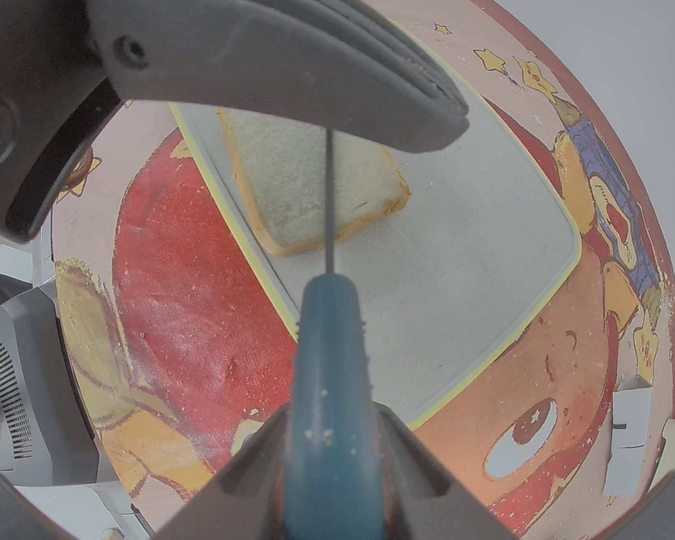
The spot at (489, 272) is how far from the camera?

12.0 centimeters

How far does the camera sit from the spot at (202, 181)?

11.6 centimeters

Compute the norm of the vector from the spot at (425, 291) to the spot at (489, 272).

4.1 centimeters

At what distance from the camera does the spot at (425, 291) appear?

11.4 centimeters

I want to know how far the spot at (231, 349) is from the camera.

10.2 centimeters

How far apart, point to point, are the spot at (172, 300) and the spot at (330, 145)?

10.3 centimeters

